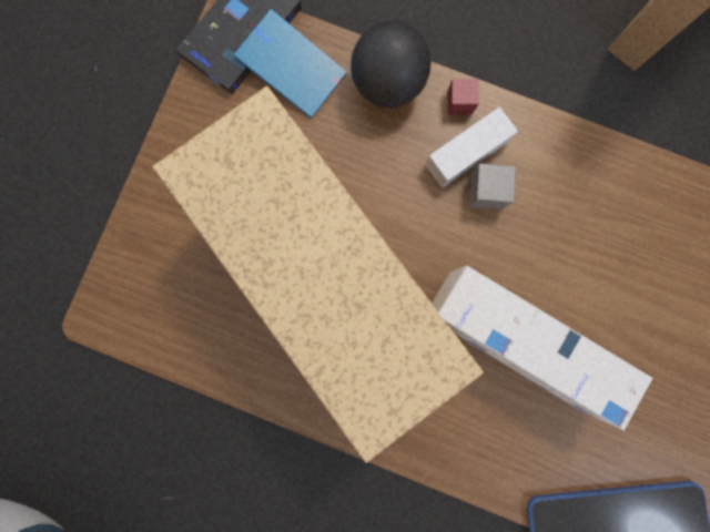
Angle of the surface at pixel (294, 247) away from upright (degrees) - 90 degrees
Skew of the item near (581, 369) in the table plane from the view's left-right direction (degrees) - 32 degrees
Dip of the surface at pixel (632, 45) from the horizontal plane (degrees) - 90 degrees
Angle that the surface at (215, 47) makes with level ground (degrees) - 0 degrees
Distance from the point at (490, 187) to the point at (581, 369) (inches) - 6.1 inches
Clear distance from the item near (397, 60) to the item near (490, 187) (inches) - 3.0 inches
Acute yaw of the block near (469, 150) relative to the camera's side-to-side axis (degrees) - 35 degrees
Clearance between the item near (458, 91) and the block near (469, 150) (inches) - 0.5 inches
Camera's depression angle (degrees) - 85 degrees
